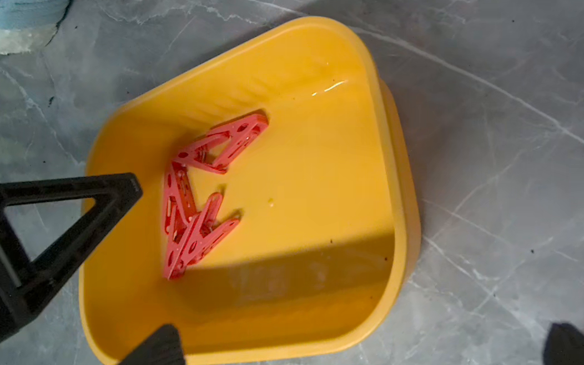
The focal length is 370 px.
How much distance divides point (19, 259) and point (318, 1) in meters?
0.23

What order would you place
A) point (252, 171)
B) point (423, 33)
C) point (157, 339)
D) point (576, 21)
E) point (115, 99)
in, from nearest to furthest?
point (157, 339) → point (576, 21) → point (423, 33) → point (252, 171) → point (115, 99)

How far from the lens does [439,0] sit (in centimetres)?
22.5

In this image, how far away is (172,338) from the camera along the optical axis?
4.32 inches

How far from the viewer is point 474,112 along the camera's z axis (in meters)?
0.21

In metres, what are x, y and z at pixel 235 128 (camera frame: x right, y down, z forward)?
(-0.042, -0.040, 0.297)

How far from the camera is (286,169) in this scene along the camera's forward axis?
0.28 meters

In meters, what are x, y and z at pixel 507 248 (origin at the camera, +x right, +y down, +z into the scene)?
(0.120, 0.034, 0.197)

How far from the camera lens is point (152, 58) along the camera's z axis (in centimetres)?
39.0

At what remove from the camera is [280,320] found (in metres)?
0.25

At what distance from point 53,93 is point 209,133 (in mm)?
288

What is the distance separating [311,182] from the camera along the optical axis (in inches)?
10.51

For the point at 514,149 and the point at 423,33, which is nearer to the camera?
the point at 514,149

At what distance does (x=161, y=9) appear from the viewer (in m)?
0.39

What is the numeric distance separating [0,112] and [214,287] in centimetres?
44.9

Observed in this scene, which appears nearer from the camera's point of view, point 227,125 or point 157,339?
point 157,339

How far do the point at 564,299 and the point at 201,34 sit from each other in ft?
1.11

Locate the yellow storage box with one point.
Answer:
(283, 341)
